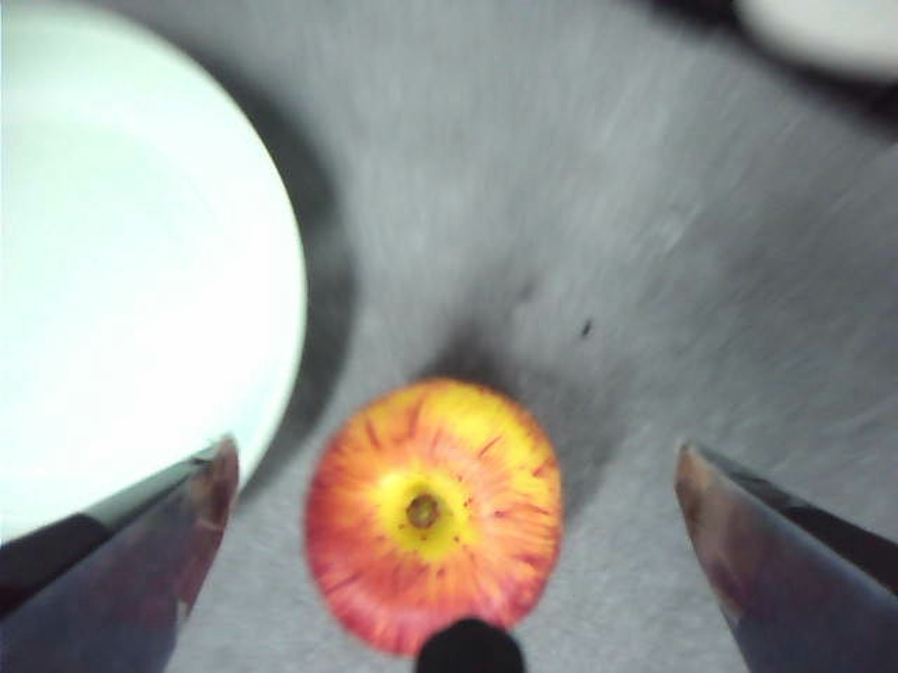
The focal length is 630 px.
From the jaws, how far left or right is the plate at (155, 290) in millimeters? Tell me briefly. Maybe 105 mm left.
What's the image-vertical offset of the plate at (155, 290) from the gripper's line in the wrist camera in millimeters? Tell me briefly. It's 7 mm up.
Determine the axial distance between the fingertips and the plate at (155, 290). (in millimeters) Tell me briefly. It's 94 mm.
